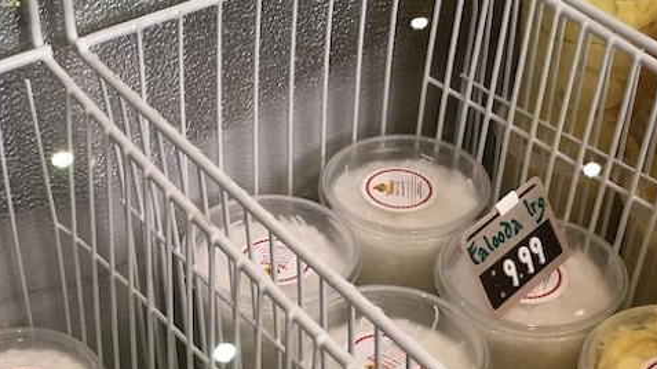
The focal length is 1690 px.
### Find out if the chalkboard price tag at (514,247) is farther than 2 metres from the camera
No.

